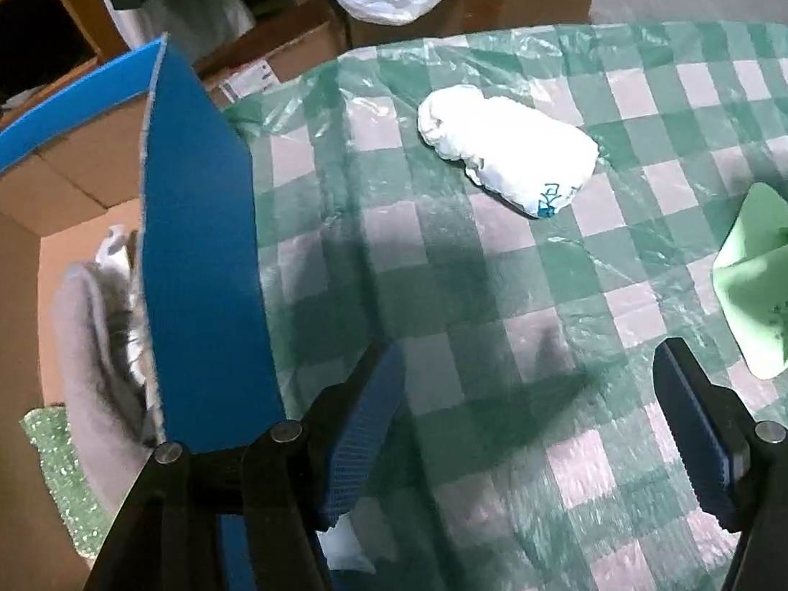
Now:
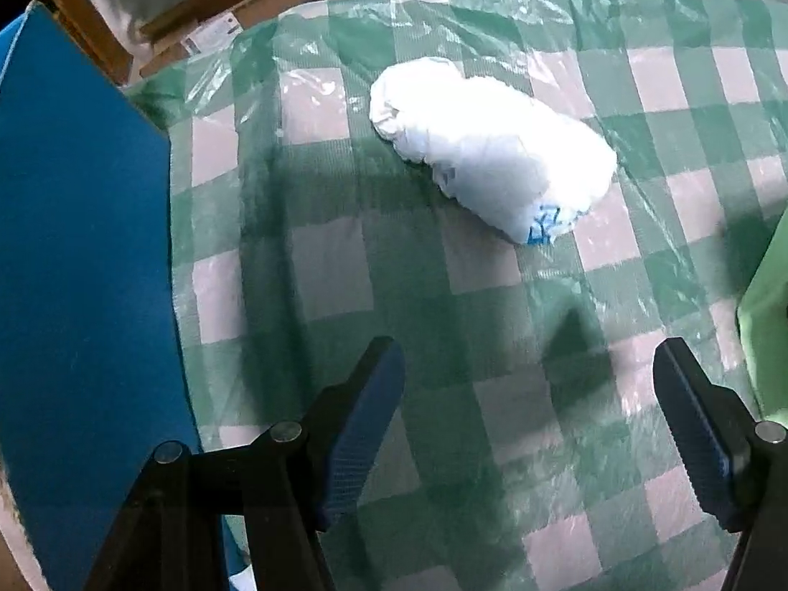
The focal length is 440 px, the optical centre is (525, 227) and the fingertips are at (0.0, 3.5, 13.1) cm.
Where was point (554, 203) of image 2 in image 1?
[554, 181]
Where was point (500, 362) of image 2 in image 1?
[522, 304]
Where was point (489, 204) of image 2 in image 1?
[509, 186]
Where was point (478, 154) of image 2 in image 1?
[499, 153]
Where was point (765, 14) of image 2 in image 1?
[721, 33]
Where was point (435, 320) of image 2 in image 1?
[472, 273]
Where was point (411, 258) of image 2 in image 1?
[453, 230]
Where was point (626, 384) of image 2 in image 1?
[623, 324]
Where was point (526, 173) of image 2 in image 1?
[534, 164]
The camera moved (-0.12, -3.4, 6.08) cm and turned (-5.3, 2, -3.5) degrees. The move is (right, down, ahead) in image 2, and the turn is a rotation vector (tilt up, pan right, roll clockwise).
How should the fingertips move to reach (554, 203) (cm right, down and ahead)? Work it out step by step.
In image 1: (554, 181)
Lens distortion: small
Corrected for the turn = (554, 181) rotated by (5.3, -2, 3.5) degrees = (543, 141)
Shift in y = 141 - 203 = -62 px
Pixels from centre = 141 - 227 = -86 px
Depth = (focal length × move down - pixels from centre × move ahead) / shift = (440 × (-3.4) - (-86) × 6.08) / (-62) = (-1496 - (-522.88)) / (-62) = -973.12 / (-62) = 15.7 cm
Right of the camera = (x - centre x) × depth / focal length = (554 - 525) × 15.7 / 440 = 1.0 cm
Down from the camera = (y - centre y) × depth / focal length = (203 - 227) × 15.7 / 440 = -0.9 cm
From the fingertips = (right, down, depth) - fingertips = (1.0, -0.9, 15.7) - (0.0, 3.5, 13.1) = (1.0, -4.4, 2.6) cm
Would closing now pinch that exact spot? no
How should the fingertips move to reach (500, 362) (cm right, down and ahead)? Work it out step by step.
In image 1: (522, 304)
Lens distortion: small
Corrected for the turn = (522, 304) rotated by (5.3, -2, 3.5) degrees = (503, 262)
Shift in y = 262 - 362 = -100 px
Pixels from centre = 262 - 227 = 35 px
Depth = (focal length × move down - pixels from centre × move ahead) / shift = (440 × (-3.4) - 35 × 6.08) / (-100) = (-1496 - 212.8) / (-100) = -1708.8 / (-100) = 17.1 cm
Right of the camera ≈ -1.0 cm
Down from the camera ≈ 5.4 cm
From the fingertips = (right, down, depth) - fingertips = (-1.0, 5.4, 17.1) - (0.0, 3.5, 13.1) = (-1.0, 1.9, 4.0) cm
Would closing now pinch that exact spot? no
